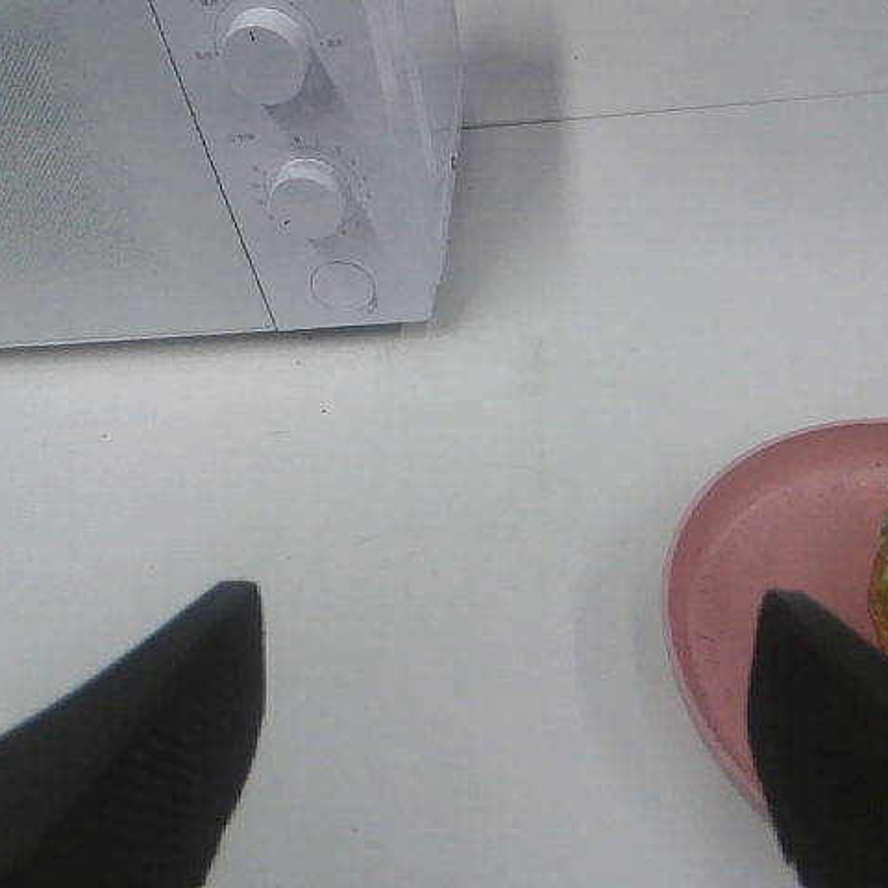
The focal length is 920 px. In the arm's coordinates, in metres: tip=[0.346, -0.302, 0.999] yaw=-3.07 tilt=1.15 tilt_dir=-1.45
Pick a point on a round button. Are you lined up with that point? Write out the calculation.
Round button: pixel (263, 47)
Going straight down, the gripper lands: below the picture
Gap right in the picture ≈ -0.105 m
Gap up in the picture ≈ 0.325 m
Picture right, in the arm's axes = (cos(yaw), sin(yaw)) = (cos(-3.07), sin(-3.07)) = (-0.997, -0.072)
Picture up, in the arm's axes = (-sin(yaw), cos(yaw)) = (0.072, -0.997)
Move = gap right · picture right + gap up · picture up = -0.105 · (-0.997, -0.072) + 0.325 · (0.072, -0.997) = (0.128, -0.316) m
Target = tip + move = (0.346, -0.302) + (0.128, -0.316) = (0.474, -0.618) m
Distance to move = √(0.128² + (-0.316)²) = 0.341 m
Lined up (within 0.02 m)? 0.341 ≥ 0.02, so no
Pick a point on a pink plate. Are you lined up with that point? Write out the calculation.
Pink plate: pixel (790, 518)
Going straight down, the gripper lands: below the picture
Gap right in the picture ≈ 0.108 m
Gap up in the picture ≈ 0.195 m
Picture right, in the arm's axes = (cos(yaw), sin(yaw)) = (cos(-3.07), sin(-3.07)) = (-0.997, -0.072)
Picture up, in the arm's axes = (-sin(yaw), cos(yaw)) = (0.072, -0.997)
Move = gap right · picture right + gap up · picture up = 0.108 · (-0.997, -0.072) + 0.195 · (0.072, -0.997) = (-0.094, -0.202) m
Target = tip + move = (0.346, -0.302) + (-0.094, -0.202) = (0.252, -0.504) m
Distance to move = √((-0.094)² + (-0.202)²) = 0.223 m
Lined up (within 0.02 m)? 0.223 ≥ 0.02, so no
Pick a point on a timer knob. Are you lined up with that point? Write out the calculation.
Timer knob: pixel (309, 193)
Going straight down, the gripper lands: below the picture
Gap right in the picture ≈ -0.104 m
Gap up in the picture ≈ 0.327 m
Picture right, in the arm's axes = (cos(yaw), sin(yaw)) = (cos(-3.07), sin(-3.07)) = (-0.997, -0.072)
Picture up, in the arm's axes = (-sin(yaw), cos(yaw)) = (0.072, -0.997)
Move = gap right · picture right + gap up · picture up = -0.104 · (-0.997, -0.072) + 0.327 · (0.072, -0.997) = (0.127, -0.319) m
Target = tip + move = (0.346, -0.302) + (0.127, -0.319) = (0.473, -0.621) m
Distance to move = √(0.127² + (-0.319)²) = 0.343 m
Lined up (within 0.02 m)? 0.343 ≥ 0.02, so no
